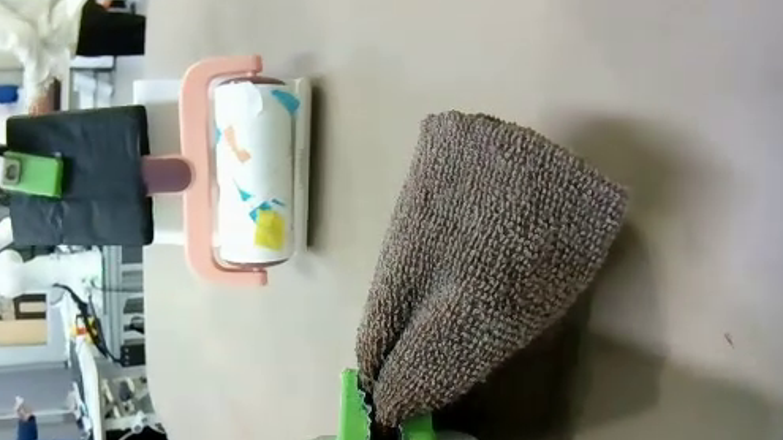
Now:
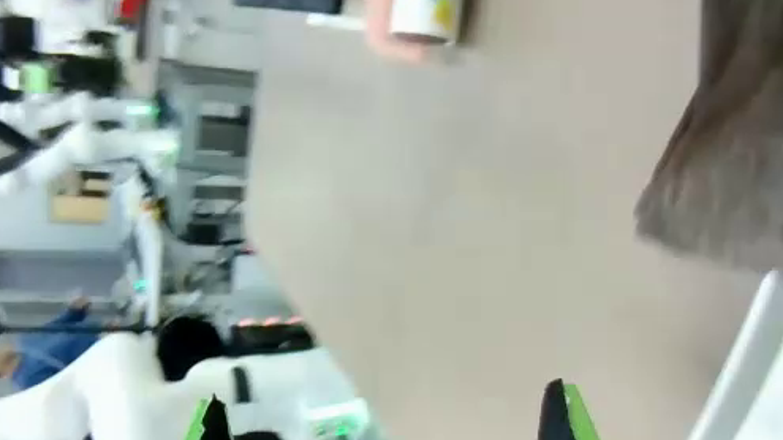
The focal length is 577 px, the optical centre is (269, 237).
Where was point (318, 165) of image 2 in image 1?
[196, 353]
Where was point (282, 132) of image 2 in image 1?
[163, 303]
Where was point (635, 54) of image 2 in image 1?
hidden
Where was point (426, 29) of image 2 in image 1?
[250, 255]
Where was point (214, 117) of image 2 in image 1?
hidden
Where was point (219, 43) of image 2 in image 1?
hidden
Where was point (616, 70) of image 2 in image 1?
hidden
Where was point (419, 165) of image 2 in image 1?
[281, 389]
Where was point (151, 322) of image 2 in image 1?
out of view
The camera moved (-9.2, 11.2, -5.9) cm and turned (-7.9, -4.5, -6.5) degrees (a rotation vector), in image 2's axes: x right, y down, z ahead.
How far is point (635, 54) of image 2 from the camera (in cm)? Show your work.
In image 1: hidden, so can't triangulate
Depth ≈ 25.8 cm
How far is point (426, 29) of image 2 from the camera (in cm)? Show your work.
In image 1: (250, 255)
Lens distortion: too large to triangulate
Depth ≈ 37.4 cm
